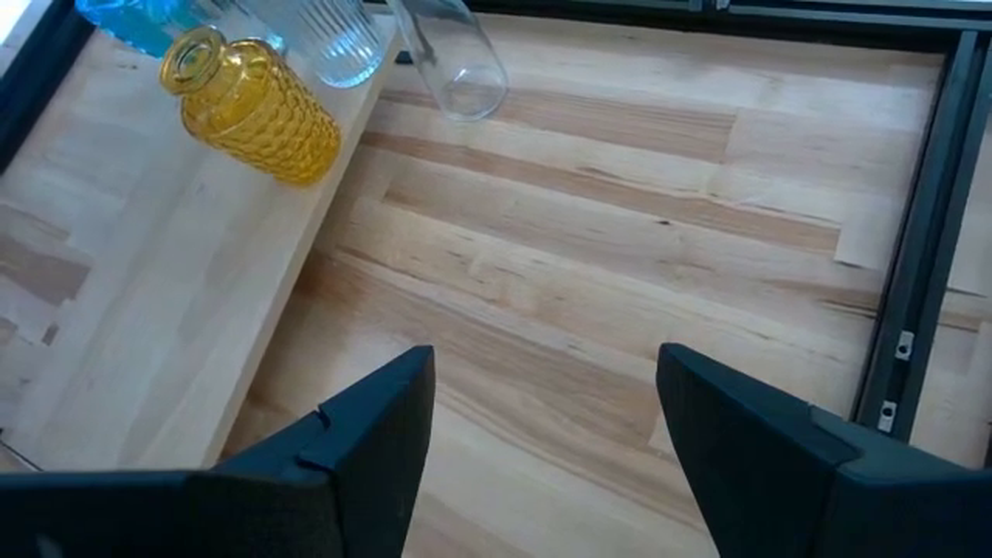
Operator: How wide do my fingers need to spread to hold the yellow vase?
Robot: Approx. 6.6 cm
